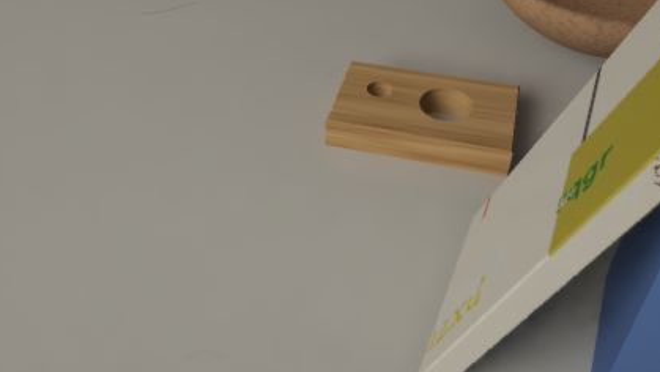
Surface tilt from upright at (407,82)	90 deg
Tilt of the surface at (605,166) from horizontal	70 deg
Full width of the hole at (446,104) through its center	0.019 m
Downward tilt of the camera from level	44 deg
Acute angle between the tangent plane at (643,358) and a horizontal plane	90 deg
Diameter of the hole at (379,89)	0.009 m
